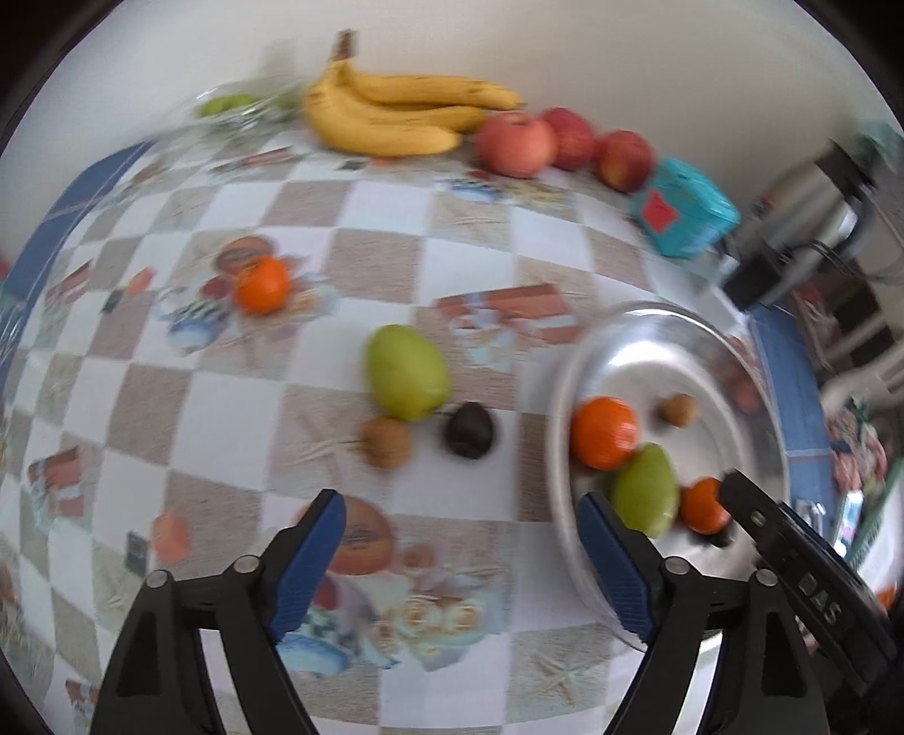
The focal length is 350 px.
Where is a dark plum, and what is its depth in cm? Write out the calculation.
Pixel: (468, 430)
Edges: (460, 457), (481, 403)
Apparent span = √((481 − 460)² + (457 − 403)²) = 58 px
Real span ≈ 2.8 cm
Depth = focal length × real span / apparent span = 350 × 2.8 / 58 = 16.9 cm
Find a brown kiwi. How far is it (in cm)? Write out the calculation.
Pixel: (387, 441)
Edges: (359, 432), (411, 455)
Apparent span = √((411 − 359)² + (455 − 432)²) = 57 px
Real span ≈ 2.7 cm
Depth = focal length × real span / apparent span = 350 × 2.7 / 57 = 16.6 cm
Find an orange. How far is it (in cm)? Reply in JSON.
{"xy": [263, 285], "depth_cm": 16.8}
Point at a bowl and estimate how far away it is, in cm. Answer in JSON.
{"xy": [666, 340], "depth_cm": 22.2}
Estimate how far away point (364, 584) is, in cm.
14.7
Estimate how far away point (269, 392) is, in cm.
17.3
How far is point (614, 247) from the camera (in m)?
0.270
